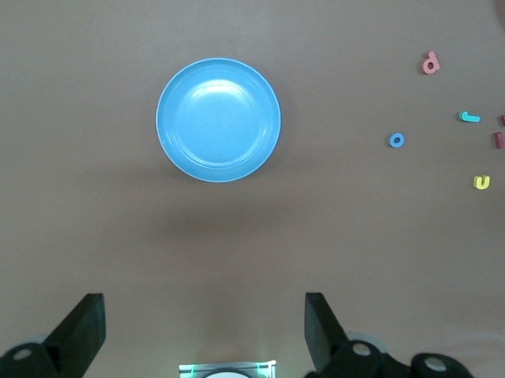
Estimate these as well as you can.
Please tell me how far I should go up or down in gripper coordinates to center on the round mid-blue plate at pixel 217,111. up 0.126 m
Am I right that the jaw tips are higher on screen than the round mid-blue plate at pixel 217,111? no
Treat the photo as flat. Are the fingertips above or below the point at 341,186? below
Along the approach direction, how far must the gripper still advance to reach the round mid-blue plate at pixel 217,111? approximately 0.401 m
